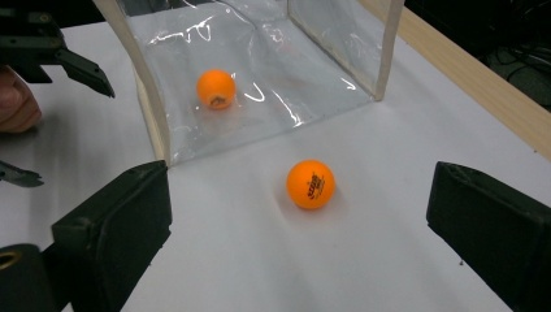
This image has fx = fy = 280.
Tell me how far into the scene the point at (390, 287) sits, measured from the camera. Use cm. Approx. 20.6cm.
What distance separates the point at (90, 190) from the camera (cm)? Approx. 24.8cm.
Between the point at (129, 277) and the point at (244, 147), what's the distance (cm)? Approx. 21.6cm.
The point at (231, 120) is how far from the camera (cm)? Approx. 29.8cm.
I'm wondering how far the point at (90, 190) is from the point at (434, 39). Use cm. Approx. 48.9cm.
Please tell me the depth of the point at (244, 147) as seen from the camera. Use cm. Approx. 27.8cm.
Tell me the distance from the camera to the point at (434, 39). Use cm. Approx. 42.6cm.
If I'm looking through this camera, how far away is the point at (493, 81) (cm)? Approx. 37.3cm.
